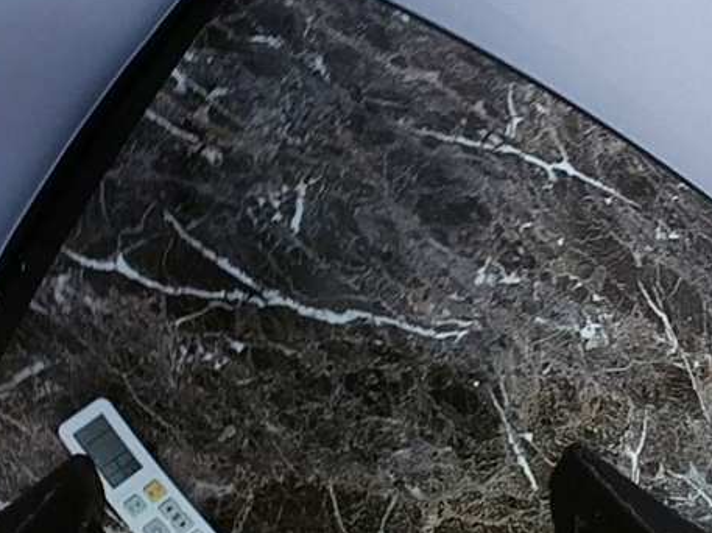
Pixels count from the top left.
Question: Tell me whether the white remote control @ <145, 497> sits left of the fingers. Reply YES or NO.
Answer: YES

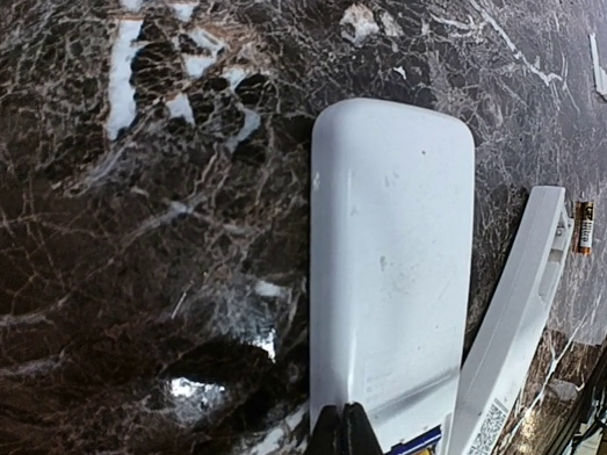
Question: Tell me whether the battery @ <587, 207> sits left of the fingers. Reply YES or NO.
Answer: NO

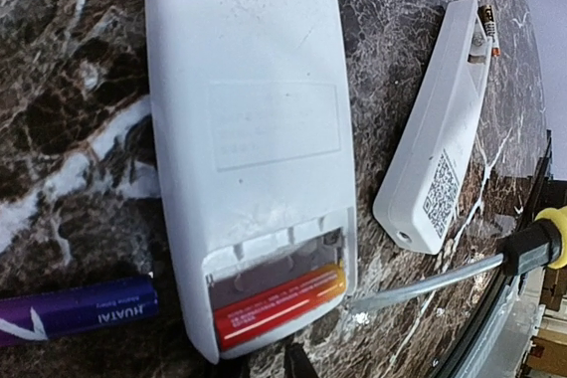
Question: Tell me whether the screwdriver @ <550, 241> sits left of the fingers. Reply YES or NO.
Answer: NO

